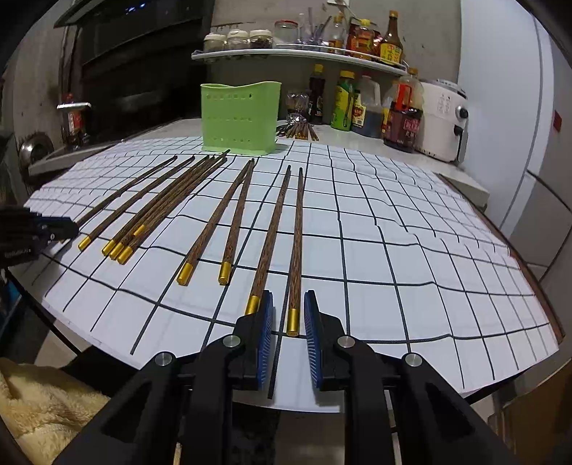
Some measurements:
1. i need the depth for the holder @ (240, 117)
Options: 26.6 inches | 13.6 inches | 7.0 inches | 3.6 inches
13.6 inches
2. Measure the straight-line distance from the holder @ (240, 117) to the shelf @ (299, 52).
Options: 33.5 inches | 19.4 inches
19.4 inches
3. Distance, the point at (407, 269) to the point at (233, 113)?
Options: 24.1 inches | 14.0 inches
14.0 inches
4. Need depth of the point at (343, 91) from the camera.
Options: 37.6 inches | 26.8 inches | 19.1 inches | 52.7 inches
26.8 inches
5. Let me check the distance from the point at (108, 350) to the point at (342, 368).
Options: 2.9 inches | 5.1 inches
5.1 inches
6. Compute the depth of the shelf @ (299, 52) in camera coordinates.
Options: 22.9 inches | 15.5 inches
22.9 inches
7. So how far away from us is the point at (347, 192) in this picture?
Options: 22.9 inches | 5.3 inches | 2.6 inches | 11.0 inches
11.0 inches
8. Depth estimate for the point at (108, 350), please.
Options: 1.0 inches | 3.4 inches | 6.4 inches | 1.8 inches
3.4 inches
